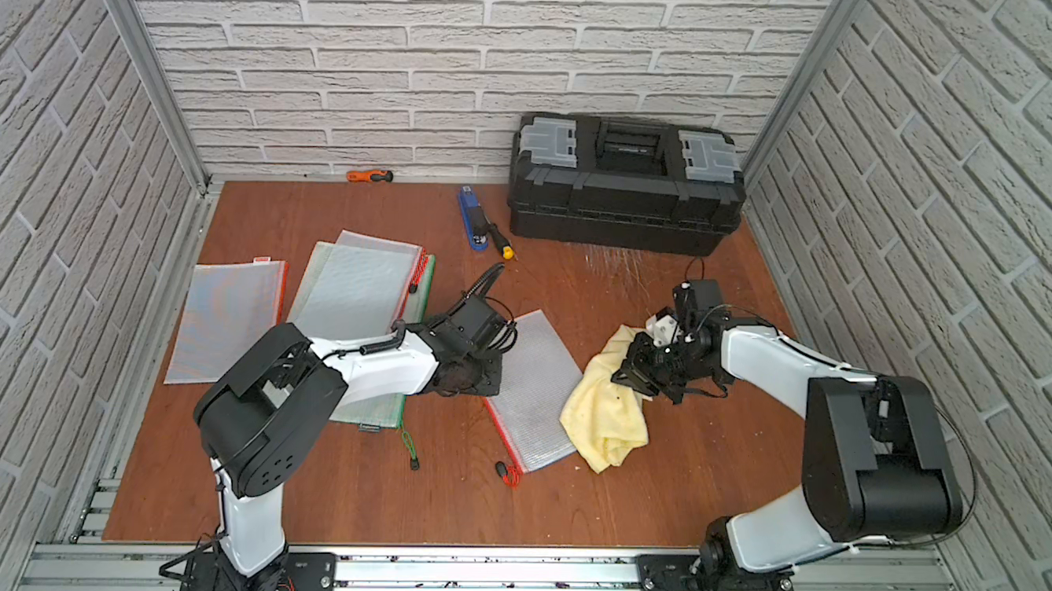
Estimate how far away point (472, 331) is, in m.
0.738
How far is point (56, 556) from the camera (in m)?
0.788
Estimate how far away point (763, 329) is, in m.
0.666
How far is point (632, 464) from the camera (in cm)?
86.1
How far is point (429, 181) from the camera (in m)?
1.256
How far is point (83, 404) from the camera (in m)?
0.883
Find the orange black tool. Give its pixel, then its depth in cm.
(351, 176), 123.7 cm
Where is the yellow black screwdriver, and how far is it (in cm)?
(506, 249), 109.3 cm
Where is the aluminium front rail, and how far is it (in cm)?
(910, 586), 76.9 cm
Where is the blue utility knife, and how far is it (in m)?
(475, 217), 1.158 m
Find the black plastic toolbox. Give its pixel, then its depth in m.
(577, 178), 1.003 m
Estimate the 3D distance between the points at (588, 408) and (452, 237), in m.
0.415
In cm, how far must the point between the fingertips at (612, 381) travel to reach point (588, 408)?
6.0
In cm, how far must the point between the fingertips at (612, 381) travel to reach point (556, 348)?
11.1
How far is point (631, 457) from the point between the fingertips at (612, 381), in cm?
11.7
